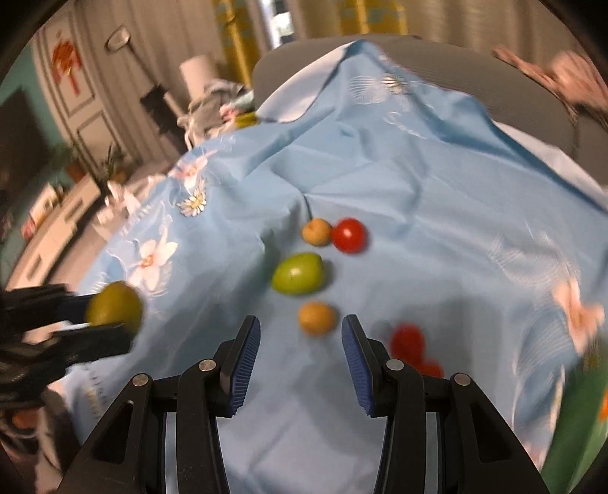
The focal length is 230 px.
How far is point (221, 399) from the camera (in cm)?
6.4
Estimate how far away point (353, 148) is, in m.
0.312
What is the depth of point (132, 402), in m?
0.050
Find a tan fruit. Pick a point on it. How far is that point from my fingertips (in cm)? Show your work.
Where the fingertips would meet: pixel (304, 325), depth ≈ 12.9 cm
Tan fruit: pixel (317, 317), depth ≈ 16.4 cm
Forward = object depth − fingertip depth = 16.4 − 12.9 = 3.5 cm
Right of the fingertips ≈ 0.9 cm
Down from the fingertips ≈ 0.4 cm
Distance = √(forward² + right² + down²) = √(3.5² + 0.9² + 0.4²) = 3.6 cm
